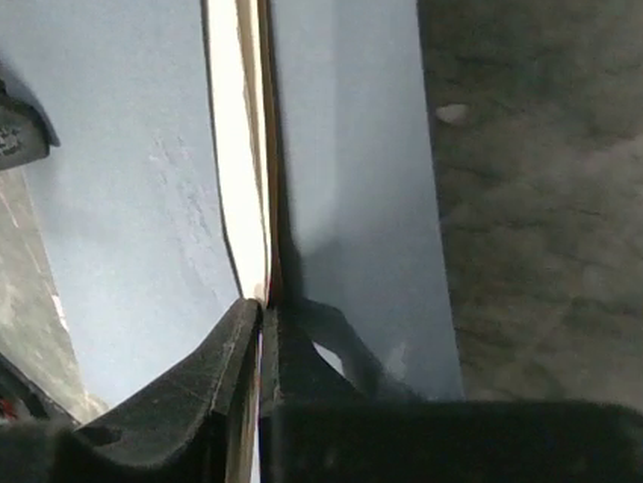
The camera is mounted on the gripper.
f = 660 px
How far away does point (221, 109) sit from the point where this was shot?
That's 12.0 centimeters.
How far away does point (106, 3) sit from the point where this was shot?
That's 13.0 centimeters.
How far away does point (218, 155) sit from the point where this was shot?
That's 12.7 centimeters.
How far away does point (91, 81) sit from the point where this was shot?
That's 15.0 centimeters.
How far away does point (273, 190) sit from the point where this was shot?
That's 12.2 centimeters.
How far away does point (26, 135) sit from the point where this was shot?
That's 17.6 centimeters.
